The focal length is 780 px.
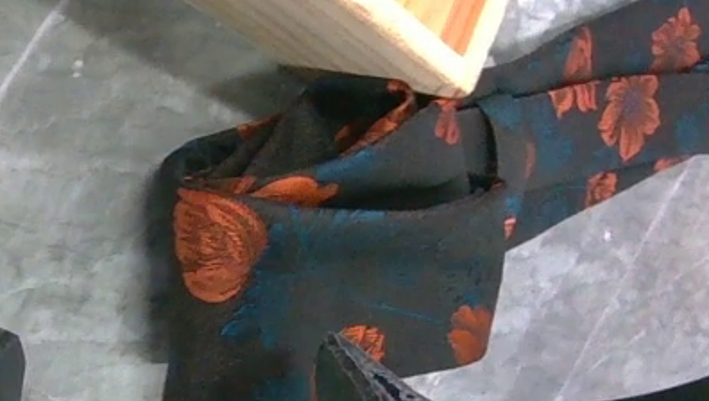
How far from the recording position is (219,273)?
155 millimetres

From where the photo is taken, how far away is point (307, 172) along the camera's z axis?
166 millimetres

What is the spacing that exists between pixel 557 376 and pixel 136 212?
21.5 cm

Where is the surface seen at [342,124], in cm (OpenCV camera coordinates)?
(-0.4, -1.8, 18.7)

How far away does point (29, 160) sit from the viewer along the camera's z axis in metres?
0.156

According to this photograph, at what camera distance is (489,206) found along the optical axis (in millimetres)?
199

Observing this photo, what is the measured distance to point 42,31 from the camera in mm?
154

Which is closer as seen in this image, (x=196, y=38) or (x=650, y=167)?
(x=196, y=38)

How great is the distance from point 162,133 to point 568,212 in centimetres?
16.9

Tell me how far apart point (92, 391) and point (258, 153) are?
69 mm

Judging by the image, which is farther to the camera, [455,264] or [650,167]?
[650,167]

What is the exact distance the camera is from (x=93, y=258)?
0.170 meters

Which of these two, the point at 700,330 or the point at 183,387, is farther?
the point at 700,330

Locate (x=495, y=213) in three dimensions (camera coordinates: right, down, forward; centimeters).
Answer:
(3.3, 0.4, 20.1)

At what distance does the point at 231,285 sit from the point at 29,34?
2.62 inches

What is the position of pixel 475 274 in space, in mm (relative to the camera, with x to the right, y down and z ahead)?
(29, 19, 202)

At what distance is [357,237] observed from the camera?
171 mm

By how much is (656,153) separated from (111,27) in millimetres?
228

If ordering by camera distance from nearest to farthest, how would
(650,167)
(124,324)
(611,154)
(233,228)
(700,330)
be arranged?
(233,228)
(124,324)
(611,154)
(650,167)
(700,330)

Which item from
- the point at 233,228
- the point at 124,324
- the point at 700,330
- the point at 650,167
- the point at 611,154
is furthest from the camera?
the point at 700,330

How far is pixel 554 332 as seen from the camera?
322 millimetres

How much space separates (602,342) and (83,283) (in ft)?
0.820

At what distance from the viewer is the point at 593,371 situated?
0.352 meters
